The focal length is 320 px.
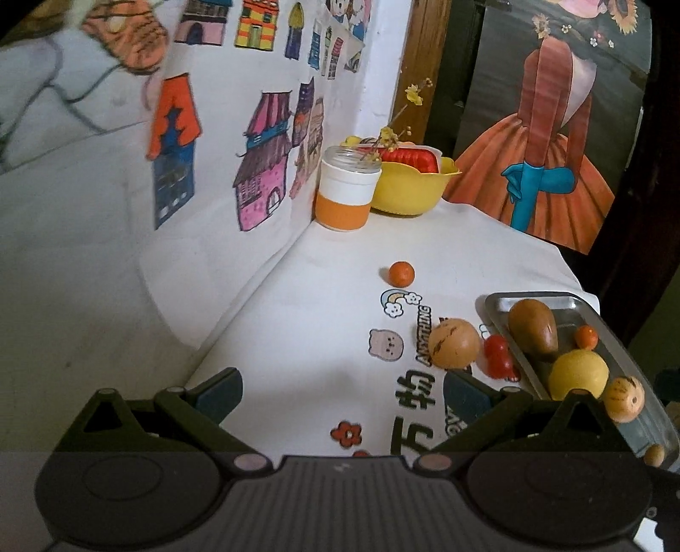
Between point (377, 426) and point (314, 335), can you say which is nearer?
point (377, 426)

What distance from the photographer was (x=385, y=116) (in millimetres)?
585

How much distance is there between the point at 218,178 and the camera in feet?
0.60

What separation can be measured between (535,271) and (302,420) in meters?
0.46

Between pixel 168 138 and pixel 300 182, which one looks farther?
pixel 300 182

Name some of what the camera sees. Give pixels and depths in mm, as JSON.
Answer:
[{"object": "white tablecloth", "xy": [322, 271], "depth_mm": 354}, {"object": "small orange fruit", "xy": [400, 273], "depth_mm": 345}]

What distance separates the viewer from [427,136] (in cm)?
77.5

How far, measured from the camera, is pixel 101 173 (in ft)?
0.31

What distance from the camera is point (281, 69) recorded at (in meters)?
0.19

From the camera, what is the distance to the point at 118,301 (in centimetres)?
12.8

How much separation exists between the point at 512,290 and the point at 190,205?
0.41 m

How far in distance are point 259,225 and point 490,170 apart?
79.1 centimetres

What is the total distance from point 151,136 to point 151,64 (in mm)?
36

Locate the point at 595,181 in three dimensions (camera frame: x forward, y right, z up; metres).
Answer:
(0.714, 0.801, 0.363)

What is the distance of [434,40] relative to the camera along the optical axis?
462 millimetres

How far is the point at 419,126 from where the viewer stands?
580 millimetres

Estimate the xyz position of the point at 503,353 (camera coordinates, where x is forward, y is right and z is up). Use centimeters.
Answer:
(26.3, 14.9, -5.5)

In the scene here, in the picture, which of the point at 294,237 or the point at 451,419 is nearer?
the point at 451,419
